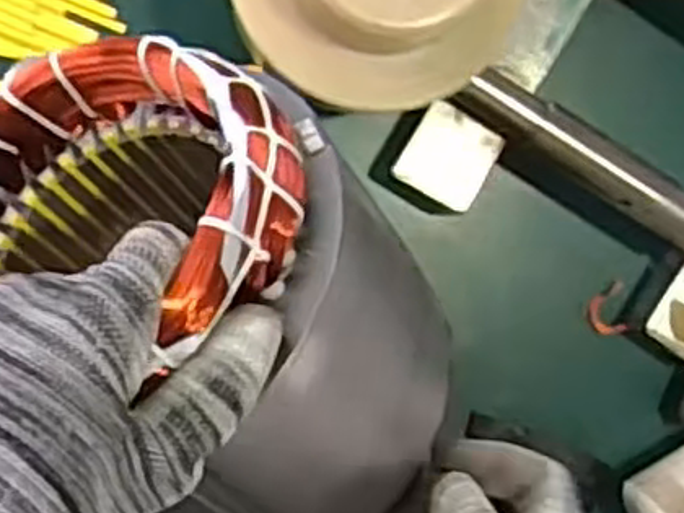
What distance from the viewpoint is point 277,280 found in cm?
31.7

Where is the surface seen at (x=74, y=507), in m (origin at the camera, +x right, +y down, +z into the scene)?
(-0.066, 0.061, 0.259)

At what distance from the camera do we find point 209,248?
28.9cm

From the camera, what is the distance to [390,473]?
1.200 feet

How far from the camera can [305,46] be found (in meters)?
0.413

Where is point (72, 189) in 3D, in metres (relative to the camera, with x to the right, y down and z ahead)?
(-0.096, -0.024, 0.385)

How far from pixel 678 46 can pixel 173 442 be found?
38.2 cm

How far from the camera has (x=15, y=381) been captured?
257 millimetres

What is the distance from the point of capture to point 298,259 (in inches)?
12.70

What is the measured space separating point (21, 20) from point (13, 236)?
13.6 centimetres

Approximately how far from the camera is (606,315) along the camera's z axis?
526mm

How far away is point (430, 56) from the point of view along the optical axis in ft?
1.369

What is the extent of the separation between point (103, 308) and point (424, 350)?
0.140 metres

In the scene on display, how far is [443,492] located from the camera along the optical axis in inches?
14.76

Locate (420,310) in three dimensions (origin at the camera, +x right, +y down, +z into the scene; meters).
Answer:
(0.026, 0.019, 0.369)
